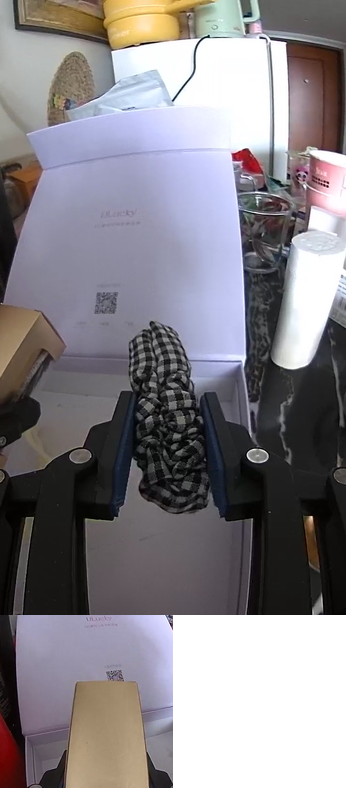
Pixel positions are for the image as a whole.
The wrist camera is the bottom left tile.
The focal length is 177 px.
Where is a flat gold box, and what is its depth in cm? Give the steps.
Position in the image: (106, 759)
Edge pixels: (66, 760), (146, 760)
Apparent size = 146 - 66 = 80 px
True size ≈ 4.3 cm
Depth = focal length · true size / apparent size = 177 · 4.3 / 80 = 9.5 cm
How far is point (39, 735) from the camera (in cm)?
17.5
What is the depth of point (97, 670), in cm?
19.9
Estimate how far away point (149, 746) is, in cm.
23.2
